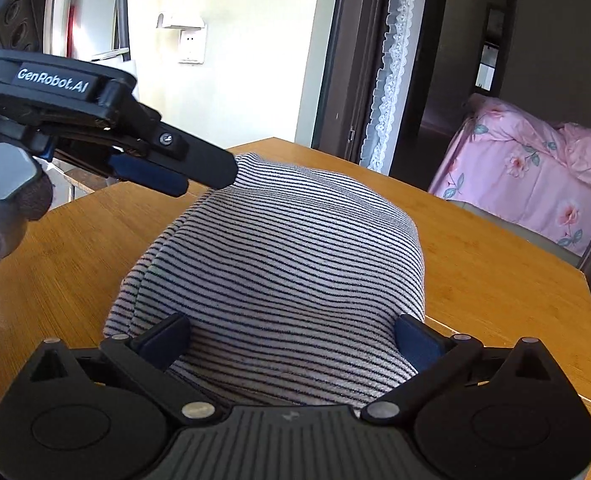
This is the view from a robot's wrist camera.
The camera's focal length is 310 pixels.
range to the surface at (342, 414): 2 inches
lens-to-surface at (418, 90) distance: 118 inches
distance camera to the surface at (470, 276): 11 inches
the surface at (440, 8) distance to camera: 100 inches
